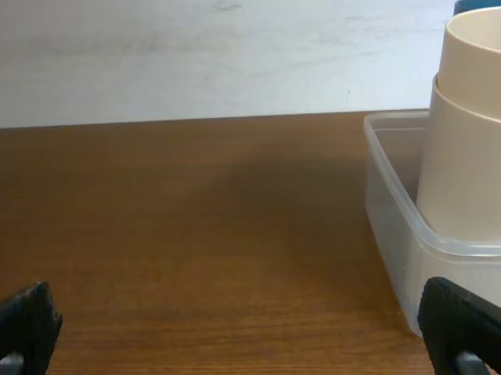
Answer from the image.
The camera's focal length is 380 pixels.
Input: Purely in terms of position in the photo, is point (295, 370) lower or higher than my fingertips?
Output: Point (295, 370) is lower in the photo.
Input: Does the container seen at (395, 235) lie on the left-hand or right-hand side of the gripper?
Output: I'd say right.
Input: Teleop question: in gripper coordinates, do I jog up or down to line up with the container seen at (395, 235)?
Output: It's down in the gripper's frame.
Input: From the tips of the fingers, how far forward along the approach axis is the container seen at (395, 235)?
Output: Estimated 0.156 m.
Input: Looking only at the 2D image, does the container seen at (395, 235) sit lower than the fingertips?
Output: No.
